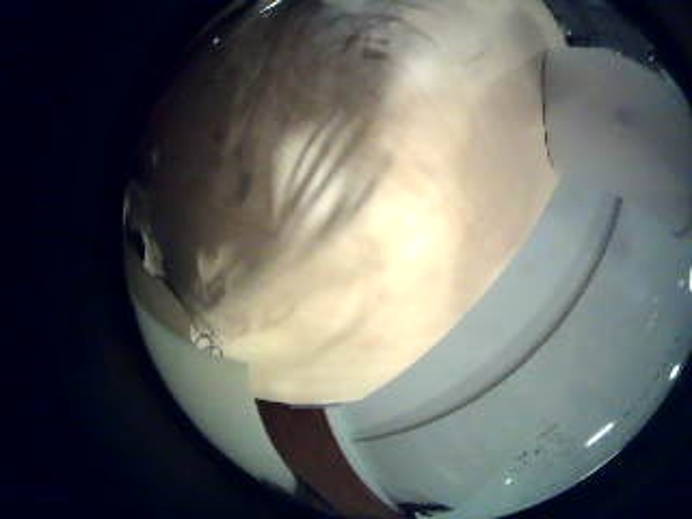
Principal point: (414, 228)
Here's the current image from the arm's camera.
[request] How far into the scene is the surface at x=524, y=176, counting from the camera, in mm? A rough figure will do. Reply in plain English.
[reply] It's roughly 134 millimetres from the lens.
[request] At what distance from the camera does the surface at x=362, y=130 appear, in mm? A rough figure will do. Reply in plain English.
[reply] Looks like 60 millimetres.
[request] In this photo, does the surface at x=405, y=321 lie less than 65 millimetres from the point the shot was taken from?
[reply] no
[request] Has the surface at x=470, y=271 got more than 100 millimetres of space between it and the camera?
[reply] yes
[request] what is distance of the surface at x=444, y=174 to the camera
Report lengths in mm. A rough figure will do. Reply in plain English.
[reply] The surface at x=444, y=174 sits about 90 millimetres away.
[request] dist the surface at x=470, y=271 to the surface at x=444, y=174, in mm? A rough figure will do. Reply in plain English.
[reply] Around 107 millimetres, point to point.
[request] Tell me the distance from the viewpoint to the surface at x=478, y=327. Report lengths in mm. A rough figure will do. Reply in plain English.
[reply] The camera is 555 millimetres from the surface at x=478, y=327.
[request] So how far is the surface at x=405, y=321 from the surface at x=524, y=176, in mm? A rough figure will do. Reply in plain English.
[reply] I'd say 180 millimetres.
